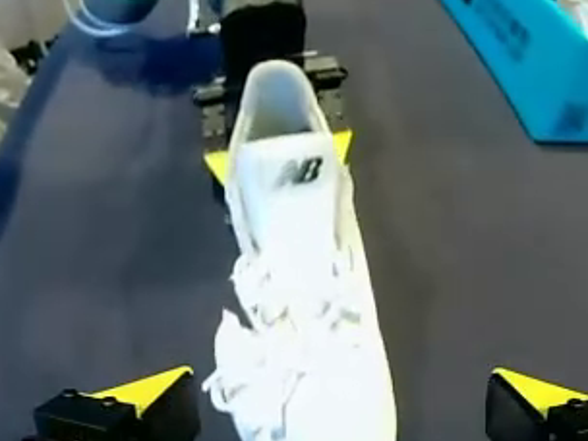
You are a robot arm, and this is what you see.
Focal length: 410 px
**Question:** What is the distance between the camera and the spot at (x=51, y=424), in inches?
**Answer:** 2.9 in

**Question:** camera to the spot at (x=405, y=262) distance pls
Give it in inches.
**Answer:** 12.4 in

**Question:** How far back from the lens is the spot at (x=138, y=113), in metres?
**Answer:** 0.429 m

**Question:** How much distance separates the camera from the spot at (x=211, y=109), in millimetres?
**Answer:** 332 mm

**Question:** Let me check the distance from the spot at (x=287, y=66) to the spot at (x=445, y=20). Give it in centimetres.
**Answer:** 40.3 cm

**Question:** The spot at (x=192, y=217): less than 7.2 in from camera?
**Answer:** no

